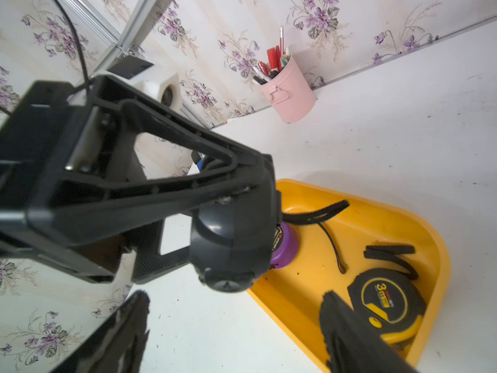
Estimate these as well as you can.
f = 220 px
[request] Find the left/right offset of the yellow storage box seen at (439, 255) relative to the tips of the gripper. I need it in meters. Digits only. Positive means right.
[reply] 0.179
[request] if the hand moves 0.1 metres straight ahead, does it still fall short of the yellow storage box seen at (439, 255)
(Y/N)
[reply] N
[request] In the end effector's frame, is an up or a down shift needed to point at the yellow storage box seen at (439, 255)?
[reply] down
